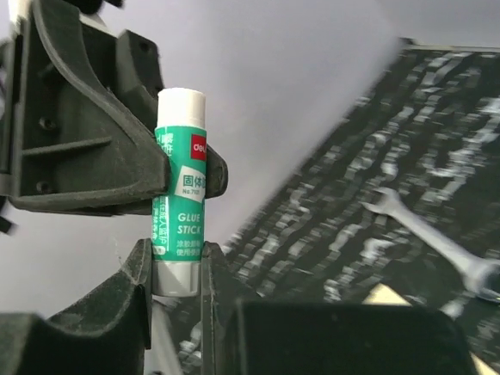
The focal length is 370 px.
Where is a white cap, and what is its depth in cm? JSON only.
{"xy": [180, 111], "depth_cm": 13.3}
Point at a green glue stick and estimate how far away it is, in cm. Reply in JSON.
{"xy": [177, 207], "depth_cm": 13.0}
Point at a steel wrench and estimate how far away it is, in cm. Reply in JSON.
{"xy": [477, 269], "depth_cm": 40.0}
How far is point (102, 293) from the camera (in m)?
0.089
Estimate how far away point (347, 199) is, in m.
0.595
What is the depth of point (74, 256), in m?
0.712
